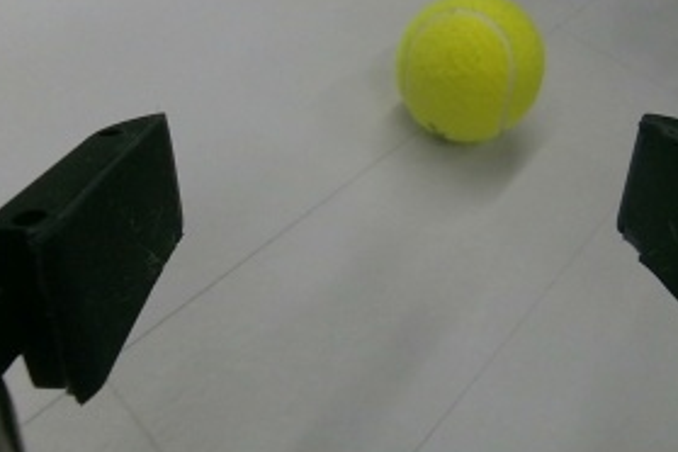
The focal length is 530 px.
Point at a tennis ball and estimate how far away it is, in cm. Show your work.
Pixel: (472, 52)
Endpoints: (397, 66), (543, 66)
Apparent size = 543 - 397 = 146 px
True size ≈ 6.2 cm
Distance = focal length * true size / apparent size = 530 * 6.2 / 146 = 22.5 cm
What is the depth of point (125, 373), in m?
0.175
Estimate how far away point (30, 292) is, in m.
0.065
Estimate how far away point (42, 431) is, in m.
0.162
